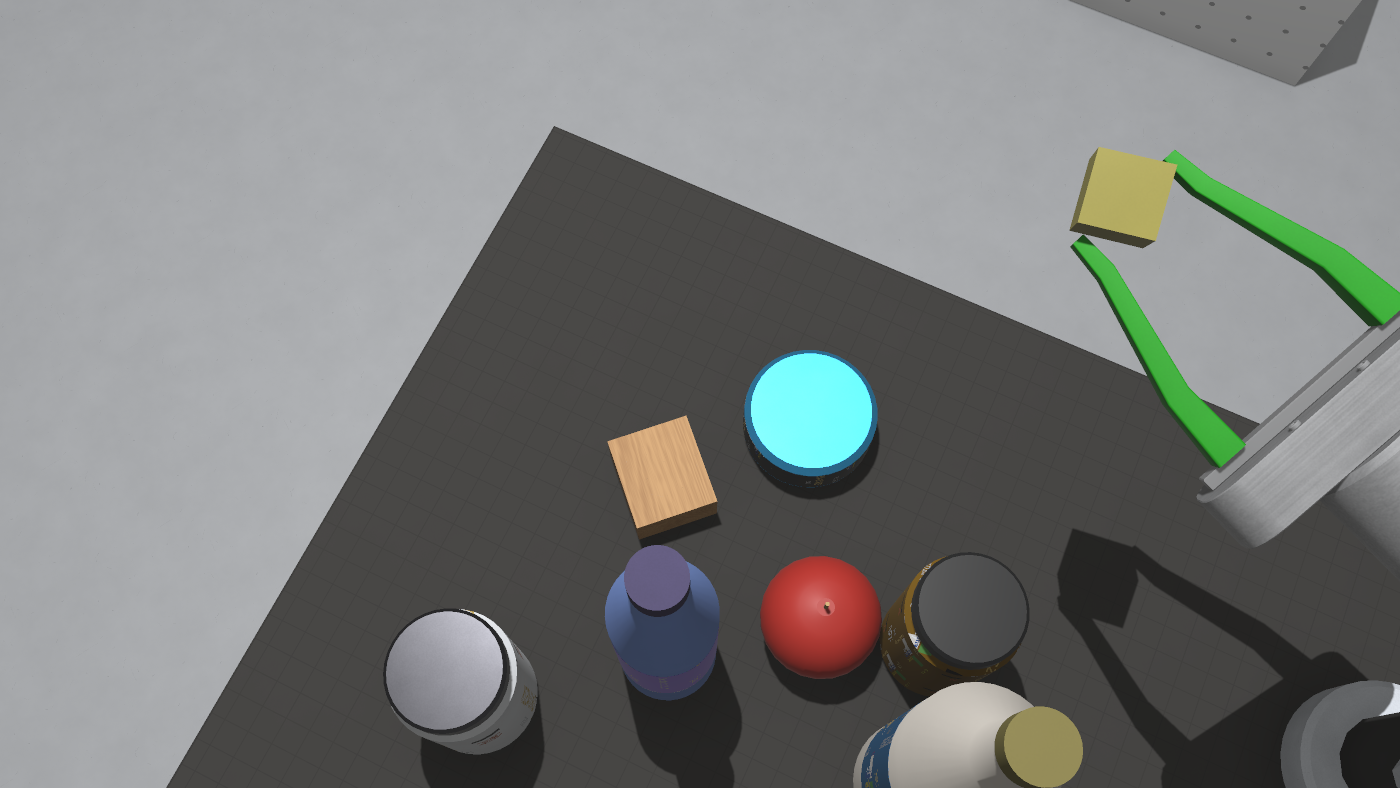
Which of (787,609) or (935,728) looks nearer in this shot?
(935,728)

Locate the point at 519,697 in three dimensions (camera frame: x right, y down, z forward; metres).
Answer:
(-0.100, 0.169, 0.713)

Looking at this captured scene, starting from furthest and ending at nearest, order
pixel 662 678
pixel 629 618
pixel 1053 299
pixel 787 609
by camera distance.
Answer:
1. pixel 1053 299
2. pixel 787 609
3. pixel 662 678
4. pixel 629 618

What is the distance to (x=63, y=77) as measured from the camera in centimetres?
193.9

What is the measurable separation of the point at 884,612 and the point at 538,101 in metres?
1.31

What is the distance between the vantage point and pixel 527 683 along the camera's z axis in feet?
2.42

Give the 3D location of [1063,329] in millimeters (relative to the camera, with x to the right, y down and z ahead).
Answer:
(512, -91, 1805)

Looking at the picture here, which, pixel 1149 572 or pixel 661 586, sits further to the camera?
pixel 1149 572

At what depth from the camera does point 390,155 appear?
1.90m

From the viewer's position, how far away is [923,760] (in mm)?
579

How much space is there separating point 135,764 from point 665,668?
1.22m

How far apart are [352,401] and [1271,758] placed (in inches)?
51.42

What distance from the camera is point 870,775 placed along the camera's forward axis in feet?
2.28

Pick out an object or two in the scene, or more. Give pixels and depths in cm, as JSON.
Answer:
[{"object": "bottle", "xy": [972, 743], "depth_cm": 54.6}]

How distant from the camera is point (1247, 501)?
50.0 cm

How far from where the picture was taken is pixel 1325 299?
1822mm

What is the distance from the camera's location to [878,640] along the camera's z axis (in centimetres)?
80.1

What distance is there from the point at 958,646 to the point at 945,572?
0.04 m
